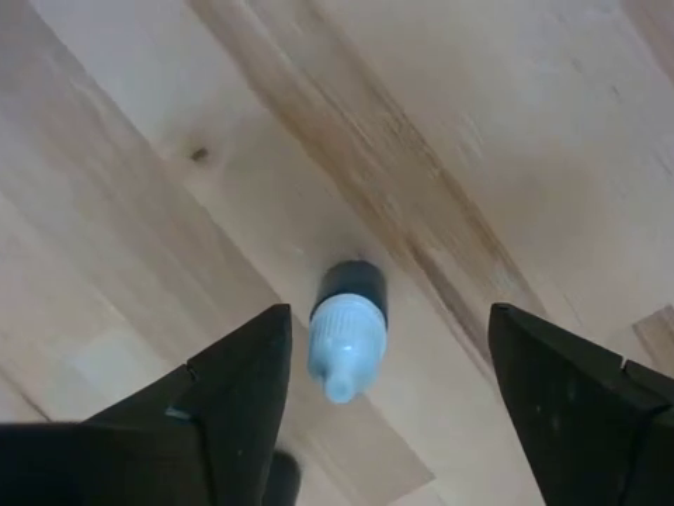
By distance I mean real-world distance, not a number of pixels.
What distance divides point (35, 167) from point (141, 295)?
0.045 metres

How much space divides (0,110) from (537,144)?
0.466 ft

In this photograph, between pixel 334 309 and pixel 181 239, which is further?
pixel 181 239

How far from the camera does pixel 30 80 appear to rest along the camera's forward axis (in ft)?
0.402

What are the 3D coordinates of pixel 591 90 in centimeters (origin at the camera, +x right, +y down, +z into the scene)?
(6.2, -3.9, 10.7)

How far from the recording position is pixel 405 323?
13.2cm

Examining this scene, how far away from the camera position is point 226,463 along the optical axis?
6.5 cm

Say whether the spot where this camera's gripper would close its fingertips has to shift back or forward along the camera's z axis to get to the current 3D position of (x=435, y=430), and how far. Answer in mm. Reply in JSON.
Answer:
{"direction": "forward", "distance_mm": 33}

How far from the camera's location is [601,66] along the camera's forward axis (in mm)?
106

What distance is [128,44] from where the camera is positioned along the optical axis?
0.117m

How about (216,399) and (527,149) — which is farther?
(527,149)

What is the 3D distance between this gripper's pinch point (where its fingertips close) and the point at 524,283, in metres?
0.041

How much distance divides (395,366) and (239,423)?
75mm

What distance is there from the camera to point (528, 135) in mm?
112

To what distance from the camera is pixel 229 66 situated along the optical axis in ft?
0.379

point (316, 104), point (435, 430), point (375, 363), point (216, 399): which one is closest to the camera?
point (216, 399)

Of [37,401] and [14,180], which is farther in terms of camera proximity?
[37,401]

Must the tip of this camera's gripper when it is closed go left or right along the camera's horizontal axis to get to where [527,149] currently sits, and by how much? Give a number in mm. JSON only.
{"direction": "right", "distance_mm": 33}

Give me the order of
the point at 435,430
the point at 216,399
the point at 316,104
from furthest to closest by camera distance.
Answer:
the point at 435,430 > the point at 316,104 > the point at 216,399

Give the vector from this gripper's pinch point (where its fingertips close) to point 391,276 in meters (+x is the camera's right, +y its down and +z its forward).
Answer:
(0.000, -0.012, 0.019)

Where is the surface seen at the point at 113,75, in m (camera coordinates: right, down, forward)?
(-0.058, -0.046, 0.120)

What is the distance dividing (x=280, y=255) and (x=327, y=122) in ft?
0.126

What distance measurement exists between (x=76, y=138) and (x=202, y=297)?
0.055m

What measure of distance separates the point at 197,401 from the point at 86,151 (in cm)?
9.3

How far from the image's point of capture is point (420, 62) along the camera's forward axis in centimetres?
11.0

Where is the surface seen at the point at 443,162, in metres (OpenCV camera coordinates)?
(0.027, -0.023, 0.117)

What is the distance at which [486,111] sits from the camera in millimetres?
112
